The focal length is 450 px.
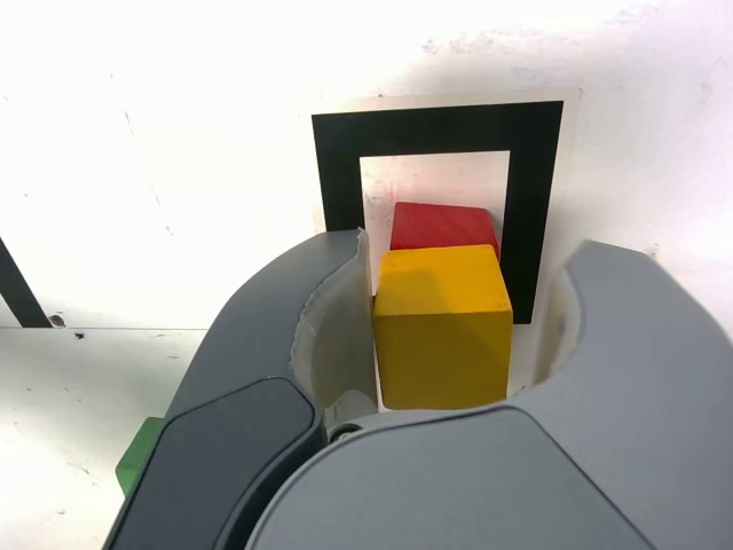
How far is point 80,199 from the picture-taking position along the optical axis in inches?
8.30

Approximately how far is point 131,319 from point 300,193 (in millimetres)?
128

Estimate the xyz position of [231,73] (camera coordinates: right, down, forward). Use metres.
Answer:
(-0.051, -0.079, 0.174)

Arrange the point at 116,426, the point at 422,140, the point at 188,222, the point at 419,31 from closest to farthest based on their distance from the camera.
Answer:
the point at 419,31, the point at 422,140, the point at 188,222, the point at 116,426

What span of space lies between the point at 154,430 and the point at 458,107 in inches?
10.37

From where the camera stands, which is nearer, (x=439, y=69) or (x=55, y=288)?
(x=439, y=69)

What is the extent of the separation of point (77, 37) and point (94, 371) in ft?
0.63

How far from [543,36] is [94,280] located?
0.24 m

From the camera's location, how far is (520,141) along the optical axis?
0.18 m

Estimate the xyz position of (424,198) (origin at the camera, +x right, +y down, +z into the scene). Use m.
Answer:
(0.027, -0.033, 0.194)

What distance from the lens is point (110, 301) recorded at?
0.24 meters

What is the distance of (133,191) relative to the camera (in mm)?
206

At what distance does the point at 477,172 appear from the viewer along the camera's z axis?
0.610 feet

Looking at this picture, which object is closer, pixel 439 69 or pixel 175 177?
pixel 439 69

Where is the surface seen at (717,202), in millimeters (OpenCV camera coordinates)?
(146, -30, 183)

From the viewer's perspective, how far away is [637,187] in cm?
18.3

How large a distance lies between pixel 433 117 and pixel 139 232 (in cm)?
14.9

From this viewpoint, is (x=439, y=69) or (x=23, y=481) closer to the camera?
(x=439, y=69)

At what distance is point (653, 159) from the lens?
176 mm

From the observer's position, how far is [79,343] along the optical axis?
0.26 metres

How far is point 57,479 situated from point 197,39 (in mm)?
351

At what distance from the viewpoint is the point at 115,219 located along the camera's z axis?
21.5 centimetres

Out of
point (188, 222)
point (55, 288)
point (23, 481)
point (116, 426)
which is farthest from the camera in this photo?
point (23, 481)
